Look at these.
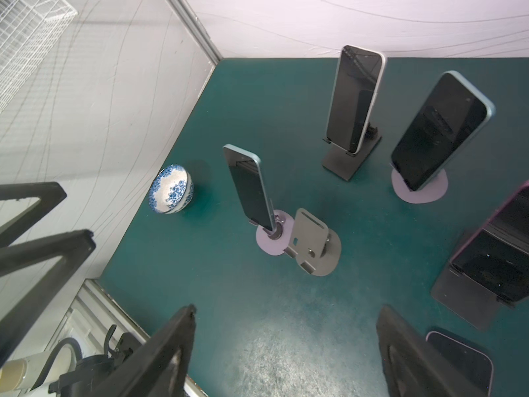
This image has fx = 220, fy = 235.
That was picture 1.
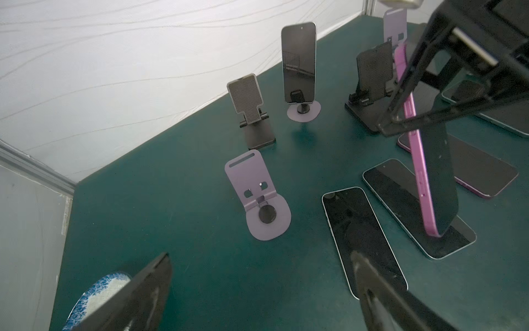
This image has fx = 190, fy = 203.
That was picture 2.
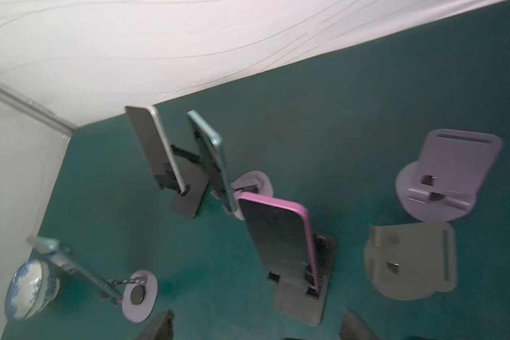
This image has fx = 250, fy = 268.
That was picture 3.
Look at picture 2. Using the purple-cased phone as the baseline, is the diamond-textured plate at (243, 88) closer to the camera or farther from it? Farther
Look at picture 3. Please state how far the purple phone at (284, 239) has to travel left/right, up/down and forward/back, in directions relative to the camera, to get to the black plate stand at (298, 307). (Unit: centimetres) Right 3.1 cm, down 10.6 cm, forward 9.3 cm
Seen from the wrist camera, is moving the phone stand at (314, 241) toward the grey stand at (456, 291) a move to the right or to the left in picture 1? Right
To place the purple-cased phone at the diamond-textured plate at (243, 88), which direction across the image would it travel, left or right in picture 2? Left
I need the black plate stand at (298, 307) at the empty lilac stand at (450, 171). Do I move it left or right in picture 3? Right
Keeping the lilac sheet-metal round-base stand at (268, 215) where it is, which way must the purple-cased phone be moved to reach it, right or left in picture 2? Left
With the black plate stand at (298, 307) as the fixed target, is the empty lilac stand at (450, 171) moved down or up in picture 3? Down
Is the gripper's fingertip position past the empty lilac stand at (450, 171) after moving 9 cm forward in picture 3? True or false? False
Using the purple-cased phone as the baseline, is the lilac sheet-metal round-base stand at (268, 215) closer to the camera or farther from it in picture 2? Farther
